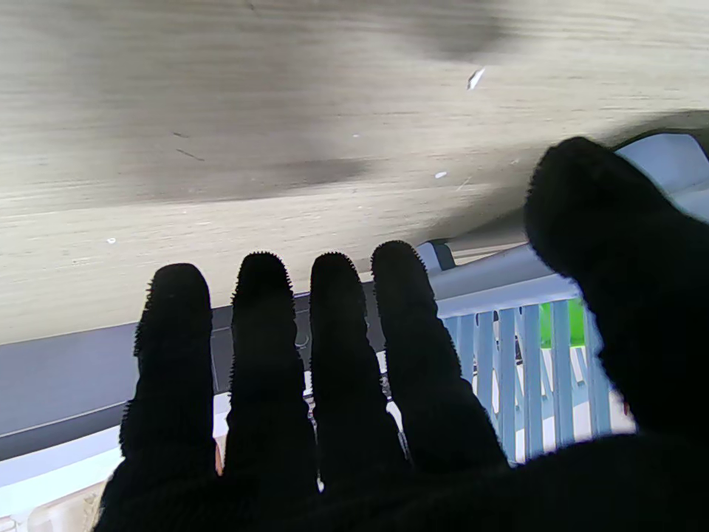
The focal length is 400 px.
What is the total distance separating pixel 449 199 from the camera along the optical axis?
0.244m

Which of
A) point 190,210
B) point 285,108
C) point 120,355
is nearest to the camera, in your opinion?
point 285,108

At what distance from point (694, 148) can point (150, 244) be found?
27.9 cm

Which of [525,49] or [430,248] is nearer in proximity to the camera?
[525,49]

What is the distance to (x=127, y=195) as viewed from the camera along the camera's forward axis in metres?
0.141

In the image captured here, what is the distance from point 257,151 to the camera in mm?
133

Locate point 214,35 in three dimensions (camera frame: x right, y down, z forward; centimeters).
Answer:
(-2.9, -4.8, 8.1)

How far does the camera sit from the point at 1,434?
0.468 metres

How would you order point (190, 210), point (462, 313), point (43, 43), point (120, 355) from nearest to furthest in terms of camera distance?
point (43, 43) → point (190, 210) → point (462, 313) → point (120, 355)

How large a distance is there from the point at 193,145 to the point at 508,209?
243mm

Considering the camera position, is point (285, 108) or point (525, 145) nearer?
point (285, 108)

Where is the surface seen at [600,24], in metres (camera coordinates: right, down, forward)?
(0.065, -0.064, 0.109)

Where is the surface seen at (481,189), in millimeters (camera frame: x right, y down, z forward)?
(72, -44, 235)

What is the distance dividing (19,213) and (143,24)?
10.2 cm

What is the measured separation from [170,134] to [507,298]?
8.64 inches

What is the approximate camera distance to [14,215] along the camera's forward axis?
0.135 meters

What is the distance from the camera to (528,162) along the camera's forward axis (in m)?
0.208

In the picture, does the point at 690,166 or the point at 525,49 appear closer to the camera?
the point at 525,49

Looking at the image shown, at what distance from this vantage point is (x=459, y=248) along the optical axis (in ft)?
1.406

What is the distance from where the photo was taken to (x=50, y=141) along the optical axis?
101 millimetres

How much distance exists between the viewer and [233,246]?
0.778 ft

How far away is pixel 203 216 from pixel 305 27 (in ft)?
0.370

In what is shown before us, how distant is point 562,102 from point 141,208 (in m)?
0.164
